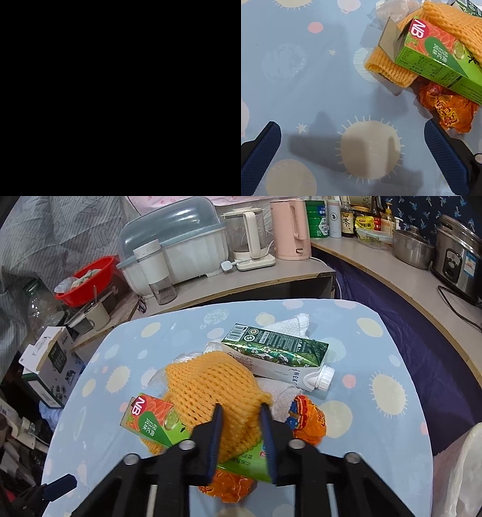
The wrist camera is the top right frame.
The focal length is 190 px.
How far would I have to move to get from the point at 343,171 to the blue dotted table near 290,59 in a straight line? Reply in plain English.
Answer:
The blue dotted table near 290,59 lies at a distance from the point at 343,171 of about 13.1 cm.
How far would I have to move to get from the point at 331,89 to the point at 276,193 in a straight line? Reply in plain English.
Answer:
The point at 276,193 lies at a distance from the point at 331,89 of about 12.1 cm.
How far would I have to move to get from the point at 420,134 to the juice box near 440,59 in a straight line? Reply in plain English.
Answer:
The juice box near 440,59 lies at a distance from the point at 420,134 of about 8.5 cm.
